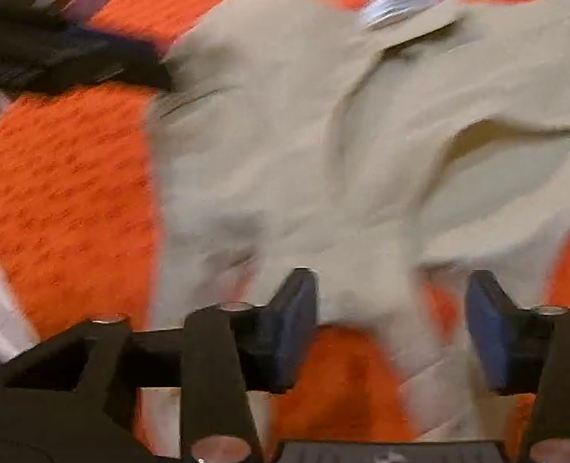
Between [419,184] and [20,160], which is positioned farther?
[20,160]

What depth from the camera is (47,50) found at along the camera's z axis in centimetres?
23.9

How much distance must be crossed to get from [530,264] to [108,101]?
0.344 meters

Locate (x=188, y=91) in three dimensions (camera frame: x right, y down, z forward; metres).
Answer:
(-0.055, -0.075, 0.308)

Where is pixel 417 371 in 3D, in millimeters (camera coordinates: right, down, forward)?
(45, 51, 198)

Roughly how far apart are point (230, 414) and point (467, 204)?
18.7 cm

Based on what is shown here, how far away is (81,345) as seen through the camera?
0.292 feet

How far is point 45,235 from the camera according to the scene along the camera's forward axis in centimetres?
39.0

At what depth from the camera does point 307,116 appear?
279mm

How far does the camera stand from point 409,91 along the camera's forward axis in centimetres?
27.4

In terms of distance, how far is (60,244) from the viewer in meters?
0.377

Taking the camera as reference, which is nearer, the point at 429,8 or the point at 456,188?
the point at 456,188

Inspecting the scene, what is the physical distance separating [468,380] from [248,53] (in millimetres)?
209

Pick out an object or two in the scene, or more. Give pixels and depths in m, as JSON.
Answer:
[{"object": "trousers", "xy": [406, 127], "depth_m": 0.251}]

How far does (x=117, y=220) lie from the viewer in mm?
363

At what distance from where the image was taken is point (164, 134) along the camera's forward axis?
1.002 ft

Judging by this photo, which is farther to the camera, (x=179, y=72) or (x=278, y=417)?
(x=179, y=72)

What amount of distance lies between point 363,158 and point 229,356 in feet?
0.607
